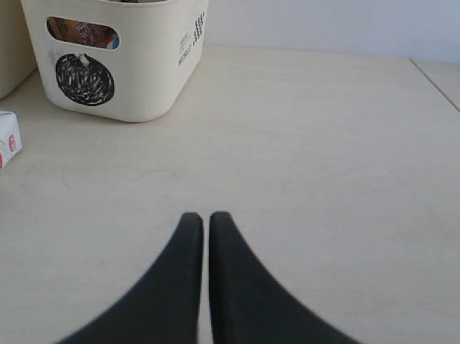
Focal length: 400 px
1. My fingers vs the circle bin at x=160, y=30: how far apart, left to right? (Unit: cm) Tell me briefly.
That's 4.7 cm to the left.
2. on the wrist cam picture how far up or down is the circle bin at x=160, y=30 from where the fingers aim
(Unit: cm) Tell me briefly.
The circle bin at x=160, y=30 is 2.8 cm up.
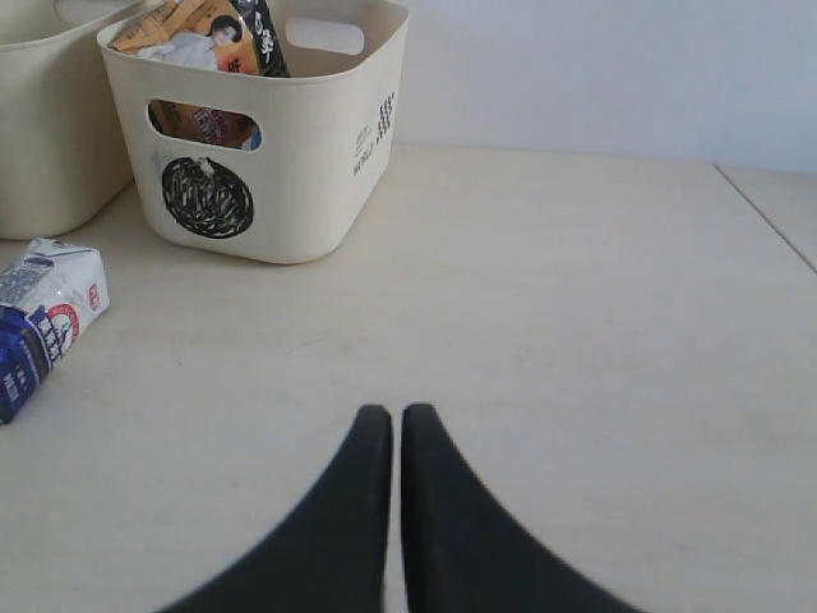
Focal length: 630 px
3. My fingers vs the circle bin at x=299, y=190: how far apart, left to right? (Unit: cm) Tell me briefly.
That's 6.8 cm to the left.
